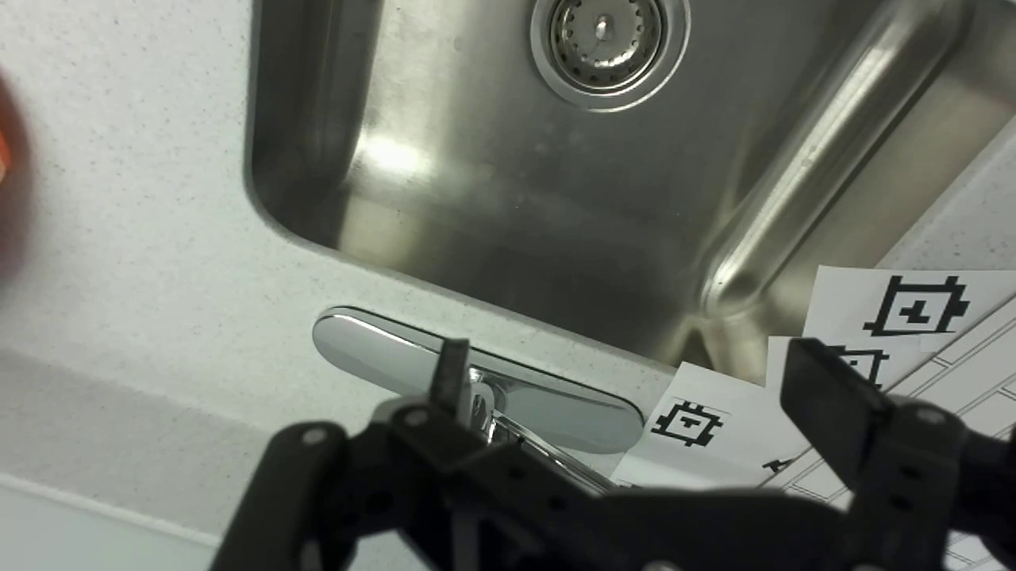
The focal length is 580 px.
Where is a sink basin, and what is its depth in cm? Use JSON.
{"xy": [608, 161], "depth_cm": 49.3}
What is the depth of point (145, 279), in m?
0.432
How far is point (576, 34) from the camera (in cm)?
45.2
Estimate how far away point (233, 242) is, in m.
0.398
